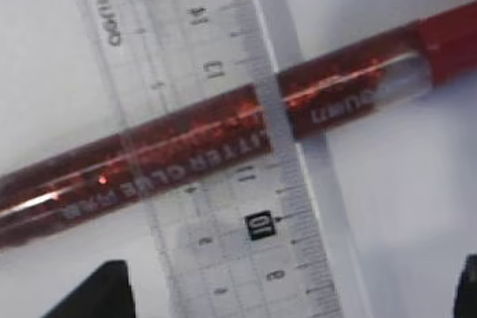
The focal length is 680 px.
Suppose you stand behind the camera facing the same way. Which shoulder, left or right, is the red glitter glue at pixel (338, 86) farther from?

left

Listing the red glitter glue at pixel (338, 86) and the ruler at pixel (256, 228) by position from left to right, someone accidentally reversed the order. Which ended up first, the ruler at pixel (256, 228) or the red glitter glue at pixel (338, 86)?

the red glitter glue

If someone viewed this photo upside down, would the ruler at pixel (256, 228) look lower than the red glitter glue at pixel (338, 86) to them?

no

